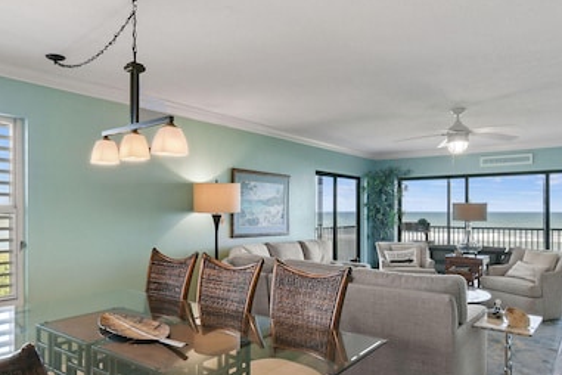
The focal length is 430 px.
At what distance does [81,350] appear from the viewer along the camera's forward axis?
1851mm

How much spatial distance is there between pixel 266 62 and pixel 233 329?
1951 millimetres

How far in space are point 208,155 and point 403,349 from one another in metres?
2.99

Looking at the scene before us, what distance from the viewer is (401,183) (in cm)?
839

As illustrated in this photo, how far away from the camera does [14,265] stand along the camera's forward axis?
3.14m

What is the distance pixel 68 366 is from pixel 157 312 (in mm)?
858

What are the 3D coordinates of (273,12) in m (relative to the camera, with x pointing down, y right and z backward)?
(-0.96, -0.05, -2.44)

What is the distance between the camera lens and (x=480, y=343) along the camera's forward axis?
122 inches

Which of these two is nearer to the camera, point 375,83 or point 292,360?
point 292,360

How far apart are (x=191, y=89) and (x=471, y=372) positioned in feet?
10.4

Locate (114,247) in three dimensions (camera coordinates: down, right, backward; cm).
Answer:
(54, -151, -376)

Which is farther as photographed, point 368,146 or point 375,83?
point 368,146

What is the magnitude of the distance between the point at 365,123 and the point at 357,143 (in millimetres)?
1675

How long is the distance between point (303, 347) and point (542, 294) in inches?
168

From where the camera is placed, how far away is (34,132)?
329 cm

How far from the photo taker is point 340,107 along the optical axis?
4620mm

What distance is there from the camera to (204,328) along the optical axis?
230 centimetres

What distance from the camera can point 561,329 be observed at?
4.81 meters

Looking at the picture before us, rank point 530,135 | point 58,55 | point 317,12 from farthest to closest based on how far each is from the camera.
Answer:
1. point 530,135
2. point 58,55
3. point 317,12

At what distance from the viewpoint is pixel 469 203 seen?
7.56 meters

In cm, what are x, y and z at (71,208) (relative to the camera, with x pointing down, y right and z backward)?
(18, -176, -347)

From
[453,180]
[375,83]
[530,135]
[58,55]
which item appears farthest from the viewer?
[453,180]
